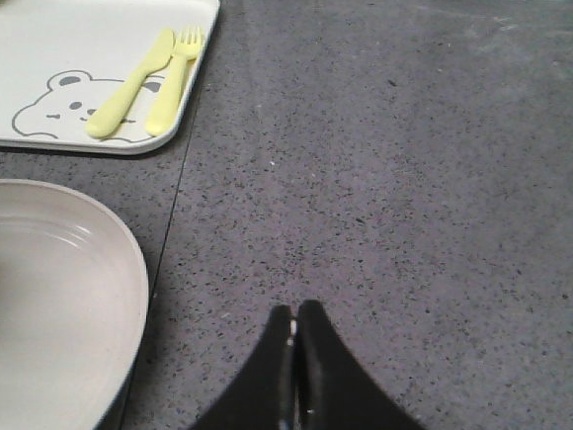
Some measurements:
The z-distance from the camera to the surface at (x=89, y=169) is 345 mm.
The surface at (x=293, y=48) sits 472 mm from the camera.
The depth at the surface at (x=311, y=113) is 401 mm.
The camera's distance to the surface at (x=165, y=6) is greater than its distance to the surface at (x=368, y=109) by 105 mm.
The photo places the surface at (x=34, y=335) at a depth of 258 mm.
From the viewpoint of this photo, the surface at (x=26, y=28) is 467 mm away.
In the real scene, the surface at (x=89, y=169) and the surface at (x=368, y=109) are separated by 224 mm, point to point.
